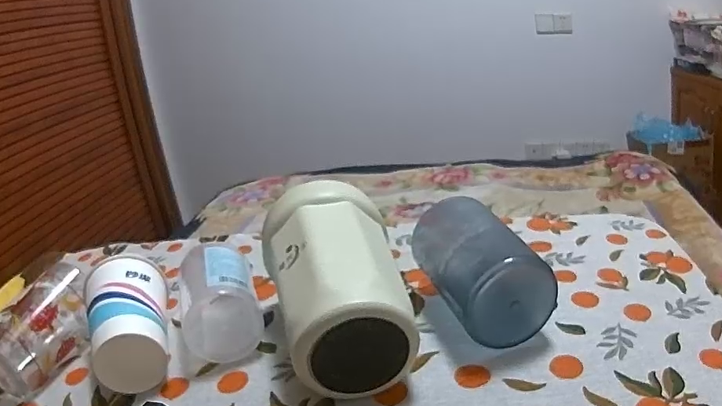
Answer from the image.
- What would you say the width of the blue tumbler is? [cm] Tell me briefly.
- Something like 5.9 cm.
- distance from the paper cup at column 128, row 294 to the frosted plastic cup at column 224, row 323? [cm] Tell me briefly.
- Roughly 7.1 cm in a straight line.
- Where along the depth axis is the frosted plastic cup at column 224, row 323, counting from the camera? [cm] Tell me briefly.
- The depth is 29.7 cm.
